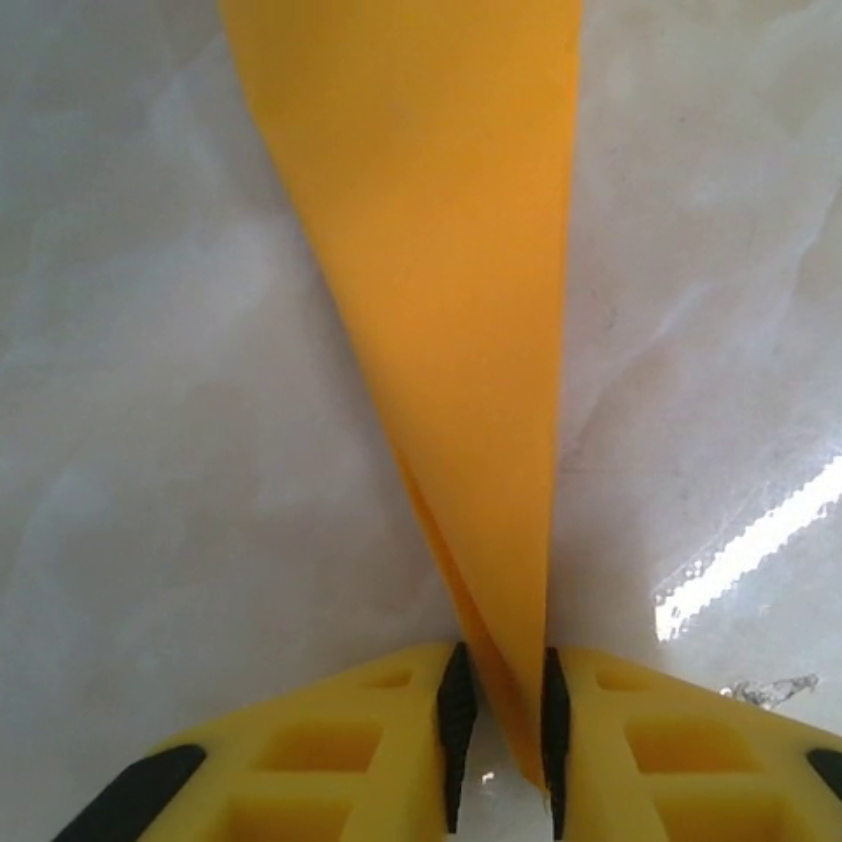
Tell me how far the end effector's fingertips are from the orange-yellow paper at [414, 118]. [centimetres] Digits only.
7.3
